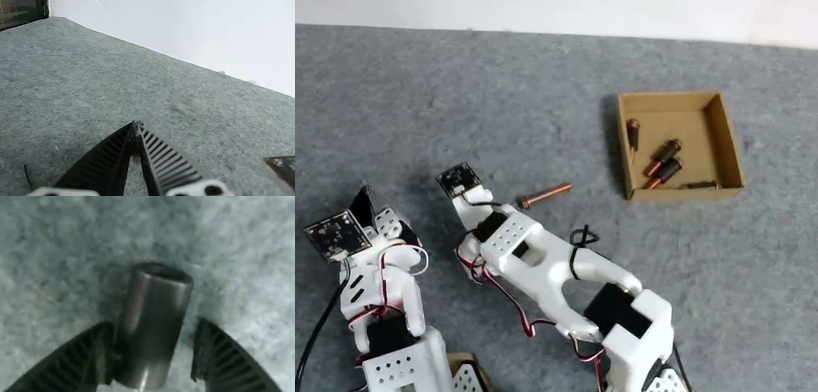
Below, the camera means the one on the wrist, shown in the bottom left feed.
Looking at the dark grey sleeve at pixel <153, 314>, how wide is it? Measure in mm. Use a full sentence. A grasp on the dark grey sleeve at pixel <153, 314> requires a jaw opening of about 17 millimetres.
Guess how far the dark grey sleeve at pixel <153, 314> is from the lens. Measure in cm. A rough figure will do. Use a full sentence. The camera is separated from the dark grey sleeve at pixel <153, 314> by 10 centimetres.
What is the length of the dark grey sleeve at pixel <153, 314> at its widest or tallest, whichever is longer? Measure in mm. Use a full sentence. A ruler laid along the dark grey sleeve at pixel <153, 314> would read about 36 millimetres.
